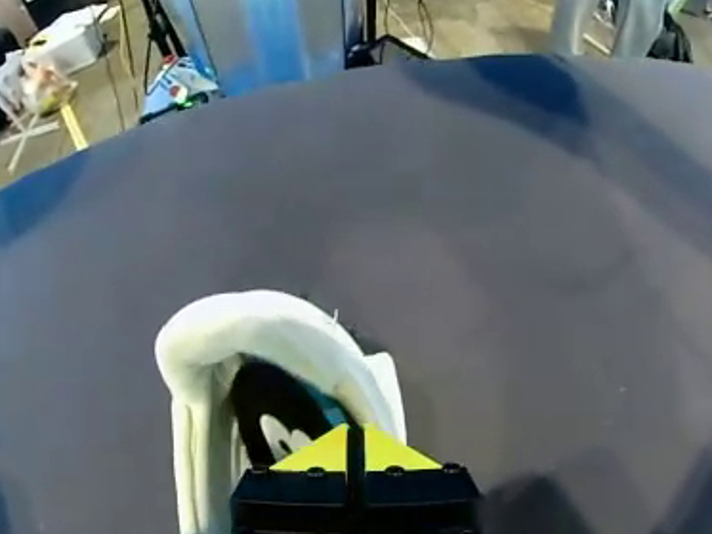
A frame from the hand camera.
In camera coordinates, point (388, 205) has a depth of 0.24 meters.
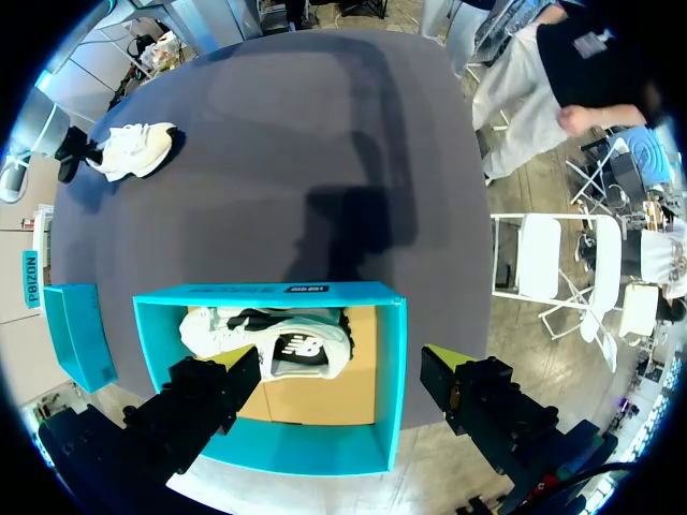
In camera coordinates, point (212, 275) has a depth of 0.36 meters.
